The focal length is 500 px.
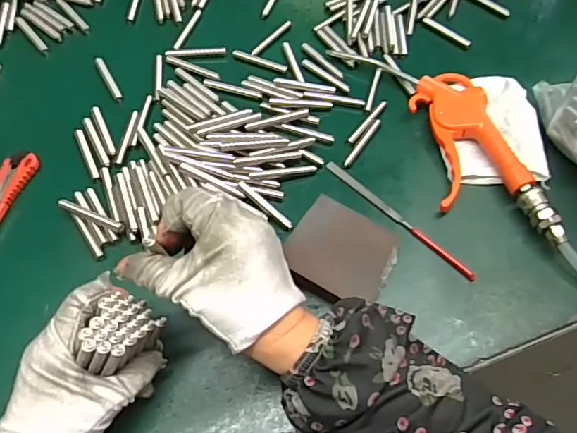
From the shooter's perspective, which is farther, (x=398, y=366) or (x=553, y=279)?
(x=553, y=279)

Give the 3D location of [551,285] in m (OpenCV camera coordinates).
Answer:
(0.213, 0.056, 0.381)

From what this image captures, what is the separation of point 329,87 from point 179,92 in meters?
0.144

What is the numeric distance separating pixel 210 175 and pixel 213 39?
0.582ft

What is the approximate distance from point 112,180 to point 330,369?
266 mm

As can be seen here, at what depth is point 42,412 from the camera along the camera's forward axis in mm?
315

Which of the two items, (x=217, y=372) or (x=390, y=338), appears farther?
(x=217, y=372)

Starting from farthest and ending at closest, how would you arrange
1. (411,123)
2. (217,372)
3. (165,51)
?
(165,51) → (411,123) → (217,372)

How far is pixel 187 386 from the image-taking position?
37.0cm

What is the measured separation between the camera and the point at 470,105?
1.443 feet

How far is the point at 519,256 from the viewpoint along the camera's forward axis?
0.395m

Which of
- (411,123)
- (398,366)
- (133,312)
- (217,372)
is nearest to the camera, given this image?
(398,366)

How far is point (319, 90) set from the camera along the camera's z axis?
489 millimetres

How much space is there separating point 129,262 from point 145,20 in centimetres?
33.8

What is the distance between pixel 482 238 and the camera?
40.4cm

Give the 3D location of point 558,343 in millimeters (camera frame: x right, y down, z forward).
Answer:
(704, 332, 1220)

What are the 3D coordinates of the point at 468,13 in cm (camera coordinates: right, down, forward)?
(20.1, -22.6, 54.1)

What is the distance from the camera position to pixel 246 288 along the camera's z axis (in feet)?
0.986

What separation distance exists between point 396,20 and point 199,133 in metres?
0.243

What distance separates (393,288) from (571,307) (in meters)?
0.143

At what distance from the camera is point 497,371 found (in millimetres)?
1402

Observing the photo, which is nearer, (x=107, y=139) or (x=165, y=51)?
(x=107, y=139)

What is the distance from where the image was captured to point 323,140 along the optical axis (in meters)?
0.462
